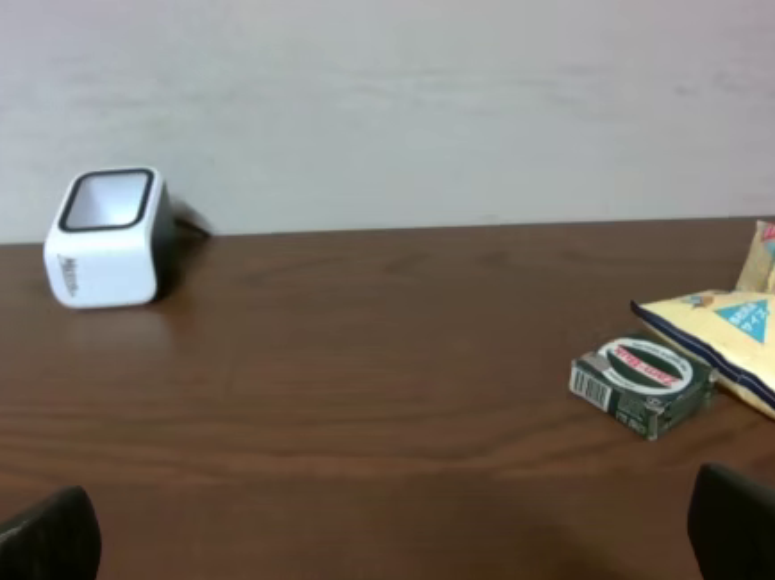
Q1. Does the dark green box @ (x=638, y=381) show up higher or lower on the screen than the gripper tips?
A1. higher

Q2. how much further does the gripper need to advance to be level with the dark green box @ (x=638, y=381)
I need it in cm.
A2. 23.1

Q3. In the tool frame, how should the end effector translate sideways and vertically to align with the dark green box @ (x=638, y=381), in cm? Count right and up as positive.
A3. (15.4, -10.8)

